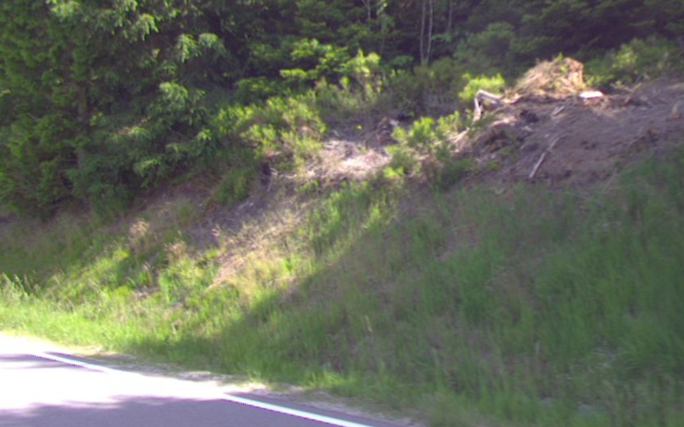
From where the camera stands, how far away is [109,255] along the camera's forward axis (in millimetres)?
16363

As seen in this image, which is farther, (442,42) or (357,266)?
(442,42)

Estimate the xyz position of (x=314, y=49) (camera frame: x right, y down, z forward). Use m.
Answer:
(-0.50, -3.00, 15.99)

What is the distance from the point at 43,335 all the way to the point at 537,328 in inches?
296

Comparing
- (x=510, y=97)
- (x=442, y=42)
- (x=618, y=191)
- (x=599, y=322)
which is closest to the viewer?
(x=599, y=322)

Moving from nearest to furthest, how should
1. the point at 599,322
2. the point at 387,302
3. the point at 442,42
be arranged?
the point at 599,322 → the point at 387,302 → the point at 442,42

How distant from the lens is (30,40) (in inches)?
702

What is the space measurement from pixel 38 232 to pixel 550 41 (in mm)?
12143

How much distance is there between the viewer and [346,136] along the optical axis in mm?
14438

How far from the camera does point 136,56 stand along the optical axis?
16.9 meters

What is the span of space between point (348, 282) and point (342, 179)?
2.68 m

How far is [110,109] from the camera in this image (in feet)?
67.2

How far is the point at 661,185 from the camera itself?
9.04 m

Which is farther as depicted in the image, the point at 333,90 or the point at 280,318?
the point at 333,90

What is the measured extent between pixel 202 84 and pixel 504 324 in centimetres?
1054

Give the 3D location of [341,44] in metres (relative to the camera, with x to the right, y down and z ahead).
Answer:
(0.00, -3.17, 16.36)

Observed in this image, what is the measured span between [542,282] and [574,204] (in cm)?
124

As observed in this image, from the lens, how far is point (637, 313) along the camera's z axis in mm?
8039

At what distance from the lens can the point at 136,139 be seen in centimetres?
1662

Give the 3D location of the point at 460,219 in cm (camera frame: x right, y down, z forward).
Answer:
(153, 8, 1073)

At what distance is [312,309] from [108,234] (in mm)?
7365

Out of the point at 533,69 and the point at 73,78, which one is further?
the point at 73,78

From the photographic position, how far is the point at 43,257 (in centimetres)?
1820
